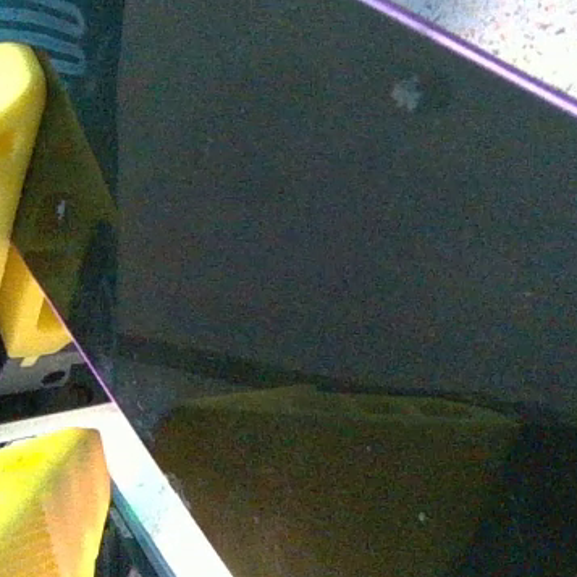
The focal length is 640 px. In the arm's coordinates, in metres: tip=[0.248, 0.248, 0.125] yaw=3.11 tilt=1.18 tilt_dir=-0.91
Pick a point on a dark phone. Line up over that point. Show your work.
Dark phone: at (430, 324)
Spot straight below the gripper: (296, 461)
Error right in the picture ≈ 0.039 m
Error up in the picture ≈ 0.013 m
Picture right, in the arm's axes = (cos(yaw), sin(yaw)) = (cos(3.11), sin(3.11)) = (-1.000, 0.032)
Picture up, in the arm's axes = (-sin(yaw), cos(yaw)) = (-0.032, -1.000)
Move = error right × picture right + error up × picture up = 0.039 × (-1.000, 0.032) + 0.013 × (-0.032, -1.000) = (-0.039, -0.012) m
Goal = tip + move = (0.248, 0.248) + (-0.039, -0.012) = (0.209, 0.236) m
Length of the move = √((-0.039)² + (-0.012)²) = 0.041 m
Lined up before moving (within 0.02 m)? 0.041 ≥ 0.02, so no
